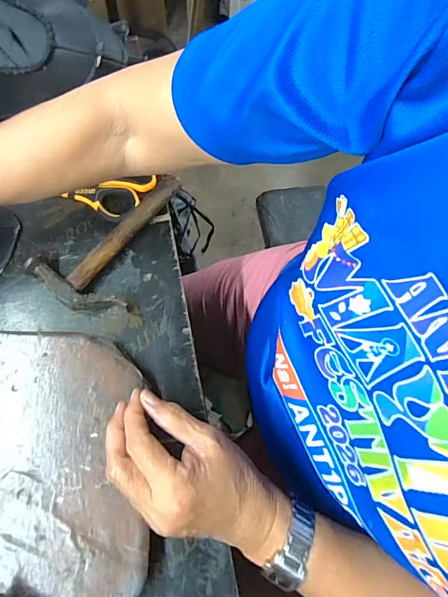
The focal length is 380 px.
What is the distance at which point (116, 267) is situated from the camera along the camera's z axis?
397 mm

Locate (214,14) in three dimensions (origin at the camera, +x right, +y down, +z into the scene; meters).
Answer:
(-0.047, -1.228, 1.439)

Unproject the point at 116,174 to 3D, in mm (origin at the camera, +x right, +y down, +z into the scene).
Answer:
(-96, -111, 304)

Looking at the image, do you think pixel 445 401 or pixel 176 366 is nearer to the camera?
pixel 445 401

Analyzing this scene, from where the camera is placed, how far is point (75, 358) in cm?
35.1

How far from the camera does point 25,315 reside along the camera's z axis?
0.375m

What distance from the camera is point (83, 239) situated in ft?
1.323

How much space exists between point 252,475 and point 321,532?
0.062m

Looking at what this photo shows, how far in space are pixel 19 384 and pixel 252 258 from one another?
0.351 metres

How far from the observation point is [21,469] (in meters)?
0.320

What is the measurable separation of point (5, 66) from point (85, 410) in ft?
1.074

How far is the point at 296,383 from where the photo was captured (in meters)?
0.306

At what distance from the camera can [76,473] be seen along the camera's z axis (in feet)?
1.066

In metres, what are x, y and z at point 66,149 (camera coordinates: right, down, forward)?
(-0.126, -0.120, 0.269)

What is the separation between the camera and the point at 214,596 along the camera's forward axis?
1.091 feet

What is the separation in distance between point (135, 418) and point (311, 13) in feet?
0.911

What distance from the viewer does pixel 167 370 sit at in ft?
1.233

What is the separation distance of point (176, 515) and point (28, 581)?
13.2cm

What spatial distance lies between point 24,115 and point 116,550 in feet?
1.117
